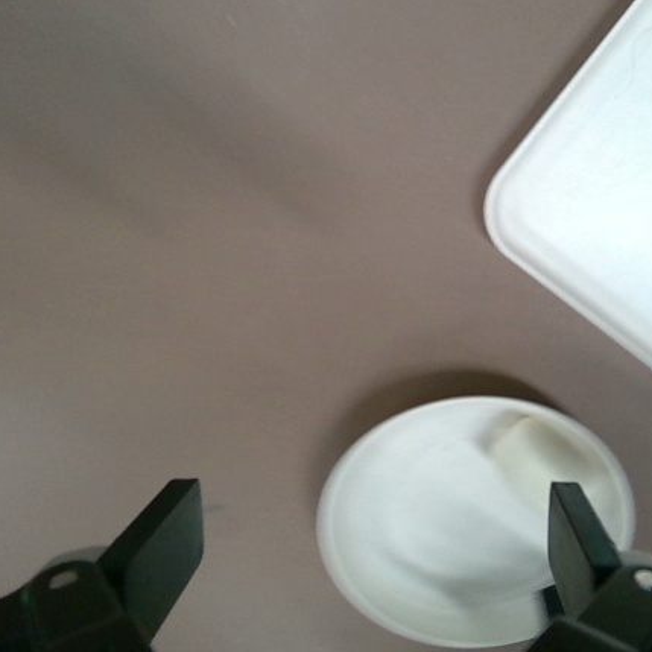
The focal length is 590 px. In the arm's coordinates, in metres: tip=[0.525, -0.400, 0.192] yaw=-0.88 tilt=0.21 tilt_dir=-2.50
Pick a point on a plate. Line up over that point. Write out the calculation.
Plate: pixel (432, 506)
Going straight down, the gripper lands at: (398, 300)
Offset right in the image: about 0.020 m
Offset up in the image: about -0.147 m
Image right, in the arm's axes = (cos(yaw), sin(yaw)) = (cos(-0.88), sin(-0.88)) = (0.637, -0.771)
Image up, in the arm's axes = (-sin(yaw), cos(yaw)) = (0.771, 0.637)
Move = offset right * image right + offset up * image up = 0.020 * (0.637, -0.771) + (-0.147) * (0.771, 0.637) = (-0.101, -0.109) m
Goal = tip + move = (0.525, -0.400) + (-0.101, -0.109) = (0.424, -0.509) m
Distance to move = sqrt((-0.101)^2 + (-0.109)^2) = 0.149 m
Lined up before the move (within 0.02 m)? 0.149 >= 0.02, so no
